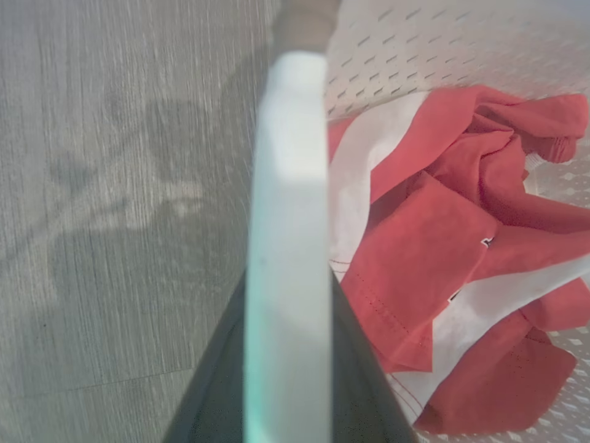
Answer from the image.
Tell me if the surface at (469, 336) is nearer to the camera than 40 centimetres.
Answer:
yes
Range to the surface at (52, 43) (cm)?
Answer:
17.9 centimetres
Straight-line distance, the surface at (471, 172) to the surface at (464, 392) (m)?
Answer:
0.133 metres
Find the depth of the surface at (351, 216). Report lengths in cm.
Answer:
16.0 centimetres
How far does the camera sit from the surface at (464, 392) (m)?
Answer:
0.179 metres
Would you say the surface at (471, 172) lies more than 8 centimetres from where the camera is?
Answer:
yes
